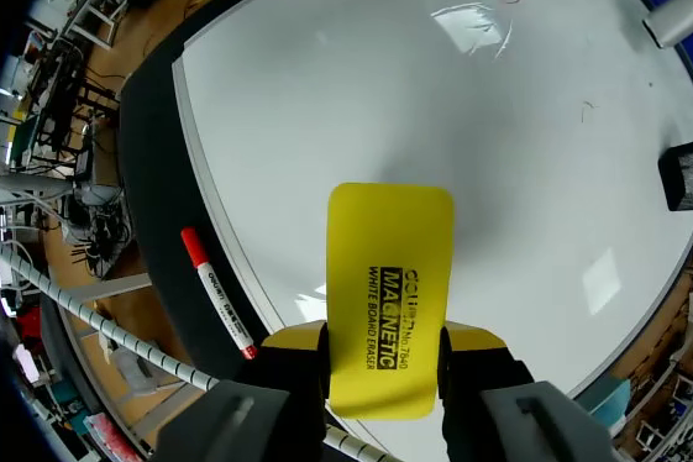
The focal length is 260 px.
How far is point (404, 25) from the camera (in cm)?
19.3
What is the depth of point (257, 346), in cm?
18.9
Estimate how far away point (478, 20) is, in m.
0.193
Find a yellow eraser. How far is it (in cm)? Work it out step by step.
Position in the image: (390, 231)
Opposite edges: (327, 299), (445, 303)
Apparent span = √((445 − 327)² + (303 − 299)²) = 118 px
Physical span ≈ 4.4 cm
Distance = focal length × physical span / apparent span = 260 × 4.4 / 118 = 9.7 cm
